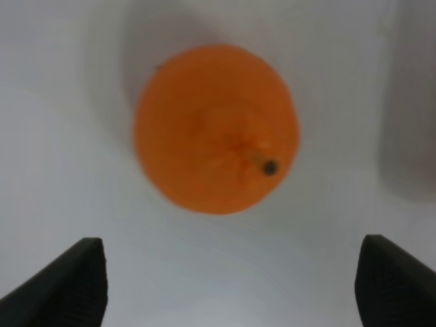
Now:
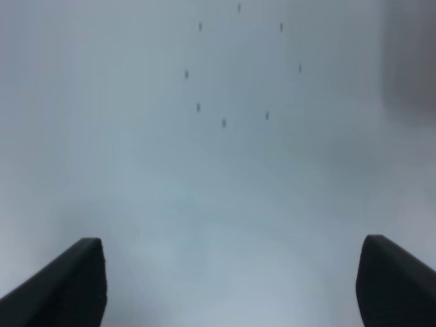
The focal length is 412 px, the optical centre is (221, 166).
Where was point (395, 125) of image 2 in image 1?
[392, 187]
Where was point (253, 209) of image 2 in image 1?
[219, 282]
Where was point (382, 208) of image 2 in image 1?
hidden
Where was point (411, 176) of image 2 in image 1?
[405, 245]
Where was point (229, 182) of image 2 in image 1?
[190, 251]
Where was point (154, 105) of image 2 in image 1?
[94, 158]
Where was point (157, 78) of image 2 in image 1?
[97, 122]
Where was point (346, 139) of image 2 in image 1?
[334, 203]
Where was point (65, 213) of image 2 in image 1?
out of view
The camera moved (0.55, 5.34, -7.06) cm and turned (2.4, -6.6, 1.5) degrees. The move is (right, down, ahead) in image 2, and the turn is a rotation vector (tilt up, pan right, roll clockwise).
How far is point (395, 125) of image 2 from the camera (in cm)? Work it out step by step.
Same point in image 1: (392, 187)
Lens distortion: small
With the camera's turn undone = (392, 187) rotated by (-2.4, 6.6, -1.5) degrees = (452, 201)
Shift in y = 201 - 125 = 76 px
Pixels from centre = 201 - 166 = 35 px
Depth = (focal length * move down - pixels from centre * move ahead) / shift = (412 * 5.34 - 35 * (-7.06)) / 76 = (2200.08 - (-247.1)) / 76 = 2447.18 / 76 = 32.2 cm
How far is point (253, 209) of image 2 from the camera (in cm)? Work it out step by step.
Same point in image 1: (219, 282)
Lens distortion: small
With the camera's turn undone = (219, 282) rotated by (-2.4, 6.6, -1.5) degrees = (270, 301)
Shift in y = 301 - 209 = 92 px
Pixels from centre = 301 - 166 = 135 px
Depth = (focal length * move down - pixels from centre * move ahead) / shift = (412 * 5.34 - 135 * (-7.06)) / 92 = (2200.08 - (-953.1)) / 92 = 3153.18 / 92 = 34.3 cm
